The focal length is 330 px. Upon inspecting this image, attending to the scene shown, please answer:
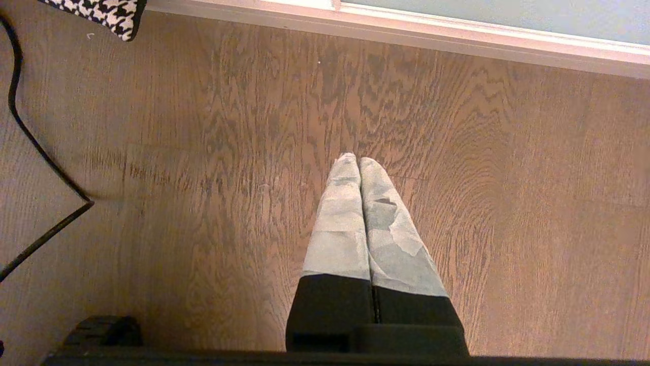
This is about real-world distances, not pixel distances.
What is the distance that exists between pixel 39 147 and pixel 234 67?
1.212ft

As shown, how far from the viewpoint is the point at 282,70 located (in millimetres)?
564

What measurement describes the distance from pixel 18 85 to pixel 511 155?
2.892 feet

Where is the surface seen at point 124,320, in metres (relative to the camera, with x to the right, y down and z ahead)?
(-0.342, 0.230, 0.545)

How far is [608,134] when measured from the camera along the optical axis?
597 mm

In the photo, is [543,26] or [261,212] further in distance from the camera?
[261,212]

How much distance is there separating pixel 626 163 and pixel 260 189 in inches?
26.85

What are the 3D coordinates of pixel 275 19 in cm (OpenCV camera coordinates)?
(-8.6, -27.3, 53.7)

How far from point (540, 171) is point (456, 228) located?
187 millimetres

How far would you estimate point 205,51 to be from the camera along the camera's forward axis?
1.835ft

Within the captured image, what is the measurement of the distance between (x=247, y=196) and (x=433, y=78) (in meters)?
0.39

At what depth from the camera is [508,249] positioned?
613mm

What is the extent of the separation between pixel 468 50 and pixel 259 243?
50.1cm

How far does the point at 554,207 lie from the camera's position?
60.8cm

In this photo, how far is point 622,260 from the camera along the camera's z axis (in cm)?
62.3

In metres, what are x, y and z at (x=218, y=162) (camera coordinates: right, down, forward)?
(-0.193, -0.037, 0.576)

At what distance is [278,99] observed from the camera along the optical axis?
22.36 inches

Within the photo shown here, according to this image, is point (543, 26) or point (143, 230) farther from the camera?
point (143, 230)

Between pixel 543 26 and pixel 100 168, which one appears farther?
pixel 100 168

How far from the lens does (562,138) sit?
59.4 cm

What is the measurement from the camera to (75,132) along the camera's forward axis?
56.7cm
